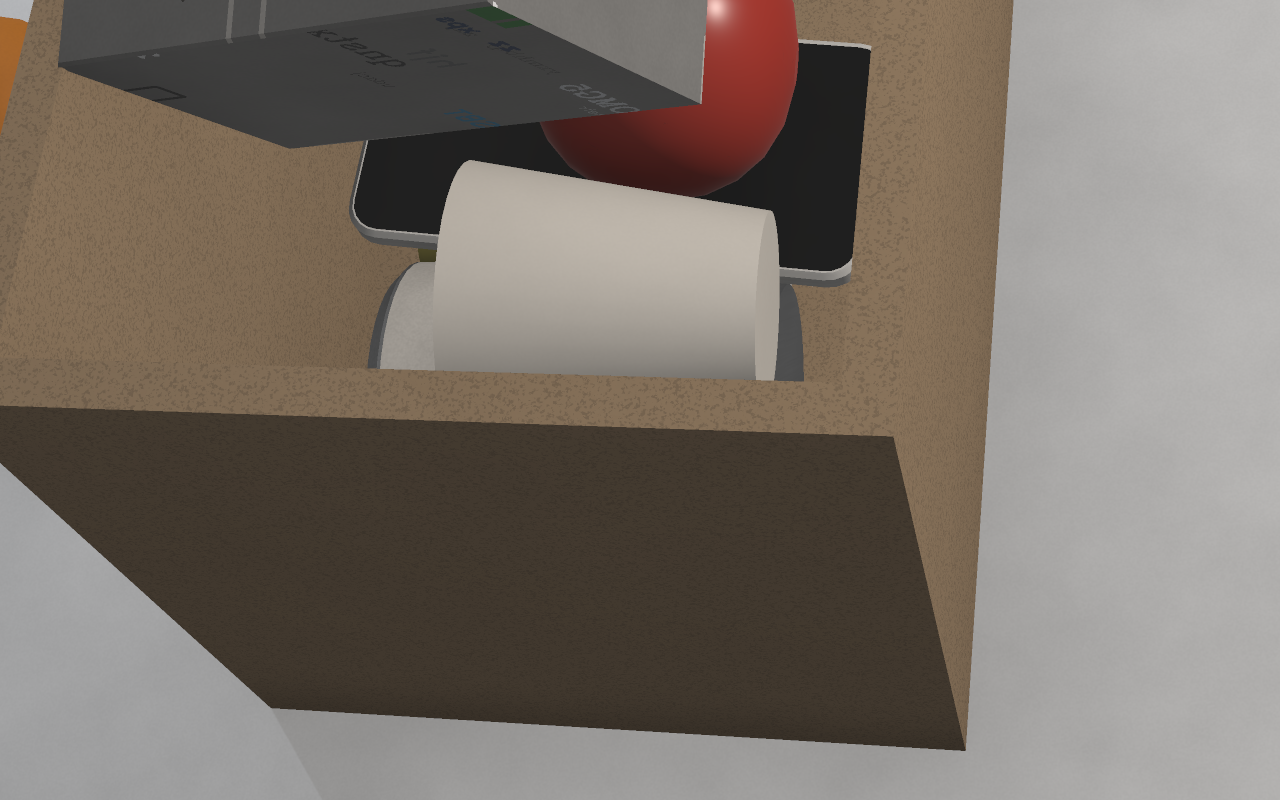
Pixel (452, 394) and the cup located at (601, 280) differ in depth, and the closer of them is pixel (452, 394).
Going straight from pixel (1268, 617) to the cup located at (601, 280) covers 21.6 centimeters.
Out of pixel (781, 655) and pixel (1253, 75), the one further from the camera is pixel (1253, 75).
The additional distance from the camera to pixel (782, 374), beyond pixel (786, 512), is 15.3 centimeters.
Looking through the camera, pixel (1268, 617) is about 66.2 centimeters away.
